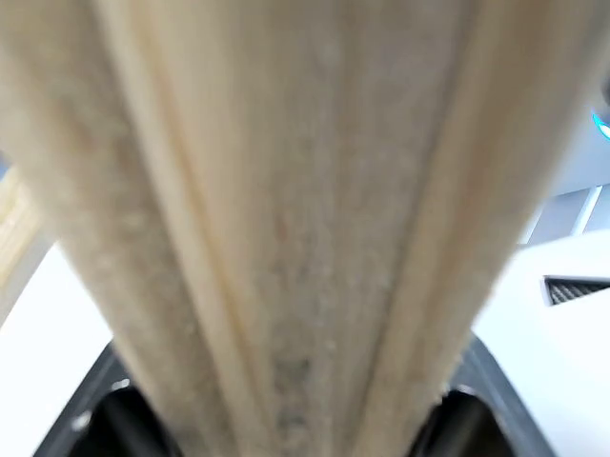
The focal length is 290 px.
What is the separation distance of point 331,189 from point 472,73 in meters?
0.025

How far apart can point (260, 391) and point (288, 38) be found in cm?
5.5

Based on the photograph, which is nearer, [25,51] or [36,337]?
[25,51]

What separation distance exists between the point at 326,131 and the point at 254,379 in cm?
4.0

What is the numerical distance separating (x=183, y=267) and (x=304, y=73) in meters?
0.033

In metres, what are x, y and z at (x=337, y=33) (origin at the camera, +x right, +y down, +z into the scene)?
(0.005, -0.029, 0.040)

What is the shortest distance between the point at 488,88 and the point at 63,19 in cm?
5.9

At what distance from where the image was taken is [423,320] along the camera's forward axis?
0.143 ft

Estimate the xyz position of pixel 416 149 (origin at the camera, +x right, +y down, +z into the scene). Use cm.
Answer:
(1.5, -1.3, 3.9)

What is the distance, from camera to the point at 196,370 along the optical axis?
46mm

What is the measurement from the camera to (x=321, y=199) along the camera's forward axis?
4.0 cm

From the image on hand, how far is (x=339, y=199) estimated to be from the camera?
0.039 metres

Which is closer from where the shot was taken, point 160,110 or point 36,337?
point 160,110

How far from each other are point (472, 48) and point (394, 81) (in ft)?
0.037

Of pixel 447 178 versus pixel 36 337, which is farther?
pixel 36 337

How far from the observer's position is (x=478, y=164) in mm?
41

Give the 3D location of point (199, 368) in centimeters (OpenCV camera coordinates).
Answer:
(-1.7, 2.0, 4.6)

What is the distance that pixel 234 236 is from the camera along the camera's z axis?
40mm

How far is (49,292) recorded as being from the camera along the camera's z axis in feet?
1.555

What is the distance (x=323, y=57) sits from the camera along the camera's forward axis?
40 mm

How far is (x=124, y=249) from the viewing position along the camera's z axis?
41 mm
